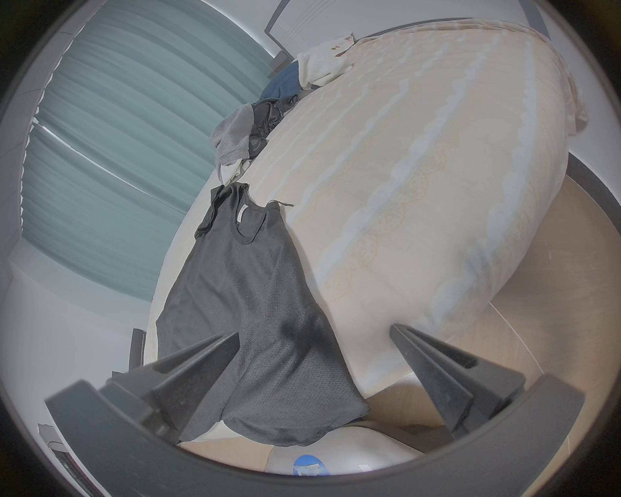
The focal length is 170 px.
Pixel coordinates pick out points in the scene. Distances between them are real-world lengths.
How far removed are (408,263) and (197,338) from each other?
296mm

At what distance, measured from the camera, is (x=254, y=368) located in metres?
0.122

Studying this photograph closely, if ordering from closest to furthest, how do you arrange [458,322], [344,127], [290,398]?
1. [458,322]
2. [290,398]
3. [344,127]

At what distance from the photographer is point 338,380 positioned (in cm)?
8.8

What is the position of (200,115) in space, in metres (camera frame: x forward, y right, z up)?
(1.026, -0.933, 1.126)

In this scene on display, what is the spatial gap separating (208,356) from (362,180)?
0.159 meters

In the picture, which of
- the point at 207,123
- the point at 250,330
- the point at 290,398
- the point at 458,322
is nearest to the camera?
the point at 458,322

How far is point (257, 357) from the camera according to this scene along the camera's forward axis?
0.409 ft

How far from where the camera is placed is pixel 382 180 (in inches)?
4.76

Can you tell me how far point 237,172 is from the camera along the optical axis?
0.394 meters

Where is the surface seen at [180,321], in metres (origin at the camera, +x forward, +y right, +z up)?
(0.288, -0.276, -0.155)

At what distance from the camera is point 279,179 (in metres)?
0.239

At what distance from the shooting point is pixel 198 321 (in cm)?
22.9

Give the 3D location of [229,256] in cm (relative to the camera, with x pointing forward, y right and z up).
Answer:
(23.8, -12.0, -1.1)

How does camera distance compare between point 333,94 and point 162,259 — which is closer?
point 333,94

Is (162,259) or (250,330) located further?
(162,259)

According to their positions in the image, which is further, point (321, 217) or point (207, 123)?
point (207, 123)

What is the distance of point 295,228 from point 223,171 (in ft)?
1.241

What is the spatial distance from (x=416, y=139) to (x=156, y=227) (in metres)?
2.150

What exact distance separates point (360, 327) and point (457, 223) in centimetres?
8.5

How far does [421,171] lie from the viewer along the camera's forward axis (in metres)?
0.101

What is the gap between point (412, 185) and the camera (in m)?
0.103

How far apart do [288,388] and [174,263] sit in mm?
833
